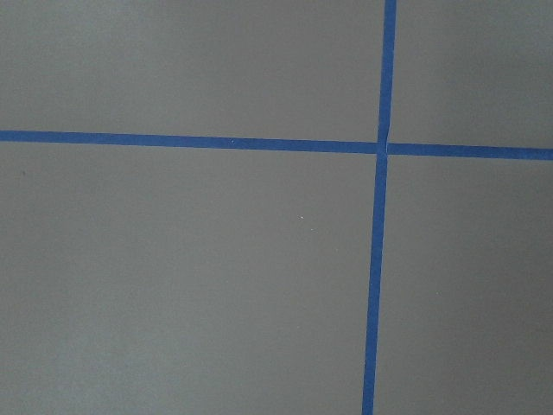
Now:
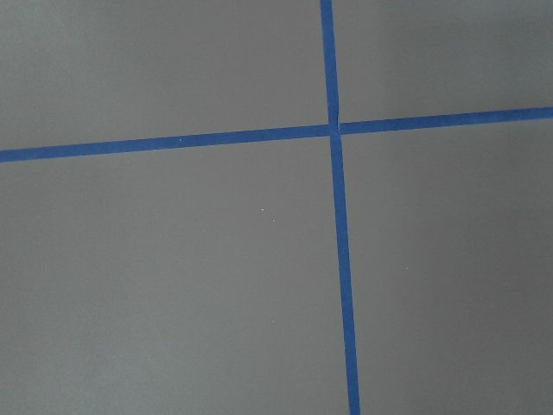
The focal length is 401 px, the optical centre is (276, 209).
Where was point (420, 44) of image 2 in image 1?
[478, 75]
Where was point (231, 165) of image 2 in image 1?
[277, 171]
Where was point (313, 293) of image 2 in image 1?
[340, 305]
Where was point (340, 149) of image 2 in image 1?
[385, 168]
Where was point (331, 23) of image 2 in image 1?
[392, 46]
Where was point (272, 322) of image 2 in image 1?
[297, 327]
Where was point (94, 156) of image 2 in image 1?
[151, 147]
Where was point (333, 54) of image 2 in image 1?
[390, 76]
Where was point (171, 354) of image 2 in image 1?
[197, 343]
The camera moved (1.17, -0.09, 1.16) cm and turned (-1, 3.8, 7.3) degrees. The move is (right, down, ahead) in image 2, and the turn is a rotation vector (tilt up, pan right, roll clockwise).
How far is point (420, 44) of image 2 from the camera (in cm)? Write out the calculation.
In image 1: (478, 75)
Lens distortion: small
Corrected for the turn = (478, 75) rotated by (1, -3.8, -7.3) degrees = (429, 49)
Disparity in x = 429 - 420 = 9 px, too small to triangulate
Depth ~ 33.8 cm
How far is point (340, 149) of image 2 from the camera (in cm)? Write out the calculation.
In image 1: (385, 168)
Lens distortion: small
Corrected for the turn = (385, 168) rotated by (1, -3.8, -7.3) degrees = (351, 150)
Disparity in x = 351 - 340 = 11 px
Pixels from centre = 351 - 276 = 75 px
Depth = (focal length * move right - pixels from centre * move ahead) / disparity = (401 * 1.17 - 75 * 1.16) / 11 = (469.17 - 87) / 11 = 382.17 / 11 = 34.7 cm
